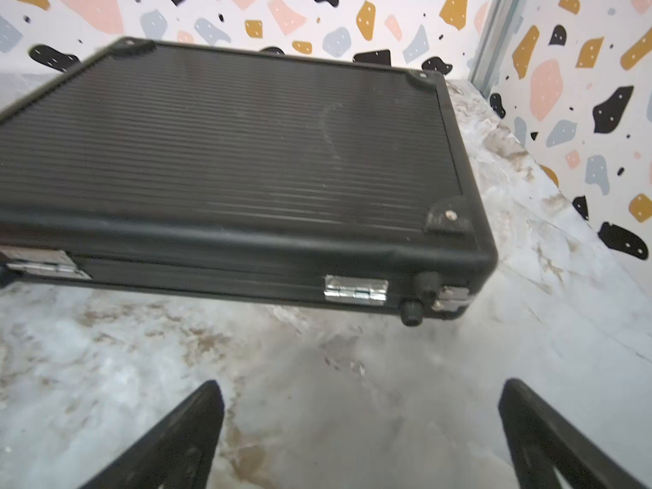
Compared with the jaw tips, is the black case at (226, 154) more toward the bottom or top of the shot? top
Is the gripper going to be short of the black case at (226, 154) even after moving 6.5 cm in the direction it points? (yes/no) yes
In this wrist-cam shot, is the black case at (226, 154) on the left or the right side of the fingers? left
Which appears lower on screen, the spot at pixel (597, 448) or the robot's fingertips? the spot at pixel (597, 448)
